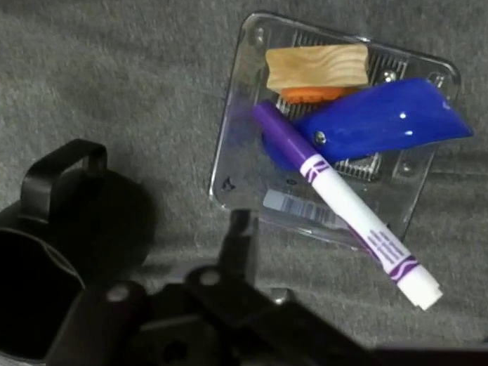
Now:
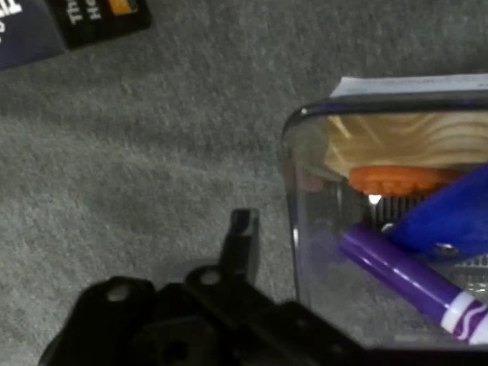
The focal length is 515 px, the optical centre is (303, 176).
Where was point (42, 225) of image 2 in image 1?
[19, 105]
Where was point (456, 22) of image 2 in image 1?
out of view
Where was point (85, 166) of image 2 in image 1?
[63, 62]
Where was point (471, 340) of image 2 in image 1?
[312, 182]
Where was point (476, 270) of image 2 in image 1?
[335, 168]
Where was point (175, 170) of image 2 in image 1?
[133, 72]
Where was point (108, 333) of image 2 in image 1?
on the gripper
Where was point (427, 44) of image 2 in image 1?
[317, 6]
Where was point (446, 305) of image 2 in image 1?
[301, 161]
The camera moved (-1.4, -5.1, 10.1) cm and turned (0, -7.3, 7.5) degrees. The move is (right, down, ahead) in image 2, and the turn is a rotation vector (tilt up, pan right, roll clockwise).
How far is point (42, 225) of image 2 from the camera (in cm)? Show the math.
Same point in image 1: (19, 105)
Lens distortion: small
With the camera's turn undone = (19, 105) rotated by (0, 7.3, -7.5) degrees = (93, 141)
Shift in y = 141 - 225 = -84 px
Pixels from centre = 141 - 176 = -35 px
Depth = (focal length * move down - pixels from centre * move ahead) / shift = (515 * (-5.1) - (-35) * 10.1) / (-84) = (-2626.5 - (-353.5)) / (-84) = -2273 / (-84) = 27.1 cm
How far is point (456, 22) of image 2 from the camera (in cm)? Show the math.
Same point in image 1: out of view, so can't triangulate
Depth ~ 19.0 cm
